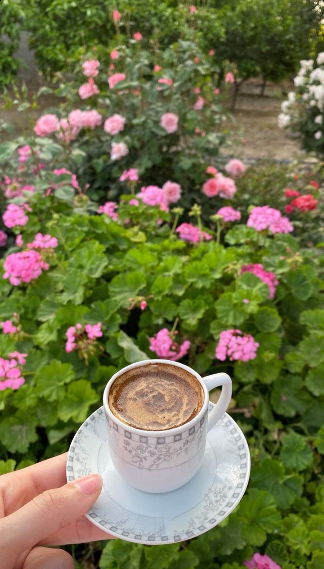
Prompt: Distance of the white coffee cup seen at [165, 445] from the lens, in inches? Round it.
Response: Roughly 16 in

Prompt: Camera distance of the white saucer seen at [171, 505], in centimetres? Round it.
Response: Roughly 44 cm

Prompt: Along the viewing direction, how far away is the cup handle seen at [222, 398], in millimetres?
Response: Roughly 458 mm

